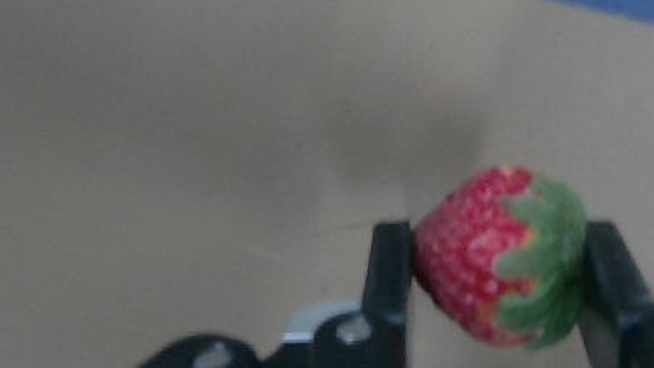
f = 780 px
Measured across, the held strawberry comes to 29 mm.
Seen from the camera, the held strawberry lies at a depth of 132 mm.
